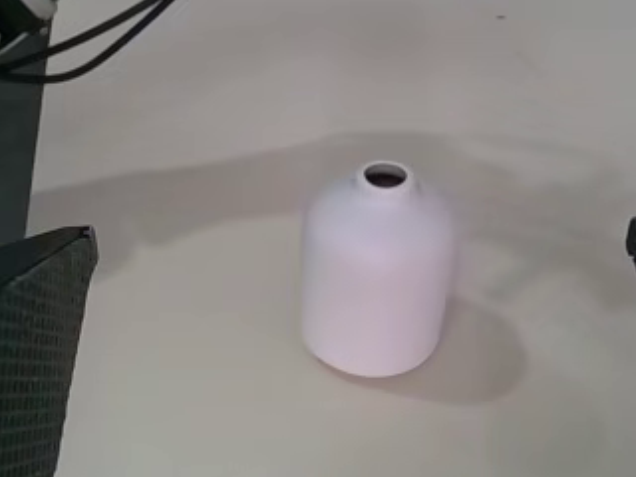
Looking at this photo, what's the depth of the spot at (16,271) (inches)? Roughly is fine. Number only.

3

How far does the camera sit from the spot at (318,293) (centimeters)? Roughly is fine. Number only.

38

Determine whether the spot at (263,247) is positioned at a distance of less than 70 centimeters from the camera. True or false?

true

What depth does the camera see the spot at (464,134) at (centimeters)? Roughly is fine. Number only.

56

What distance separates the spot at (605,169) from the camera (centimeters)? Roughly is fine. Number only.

54

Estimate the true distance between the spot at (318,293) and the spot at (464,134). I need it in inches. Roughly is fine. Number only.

9

